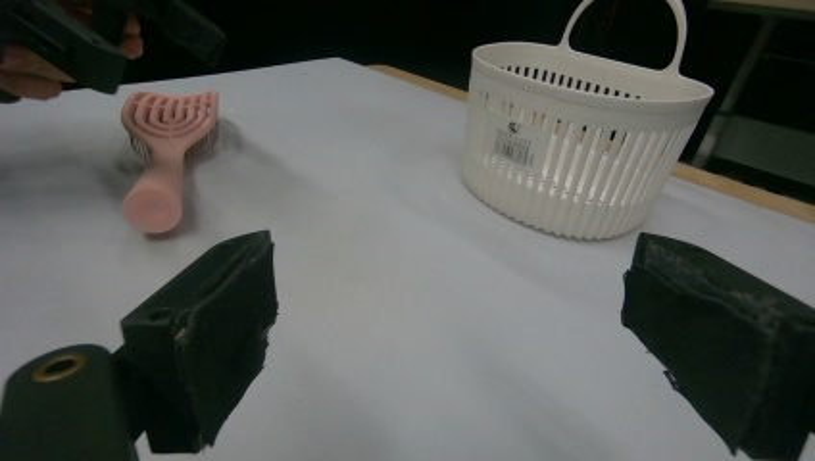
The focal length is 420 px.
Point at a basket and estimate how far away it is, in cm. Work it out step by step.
Pixel: (585, 135)
Opposite edges: (468, 120), (698, 120)
Apparent size = 698 - 468 = 230 px
Physical size: about 14.3 cm
Distance = focal length * physical size / apparent size = 420 * 14.3 / 230 = 26.1 cm
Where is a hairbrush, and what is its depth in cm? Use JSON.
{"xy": [164, 162], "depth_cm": 28.8}
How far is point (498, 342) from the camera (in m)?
0.212
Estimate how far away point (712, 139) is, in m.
1.467
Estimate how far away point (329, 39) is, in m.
1.392
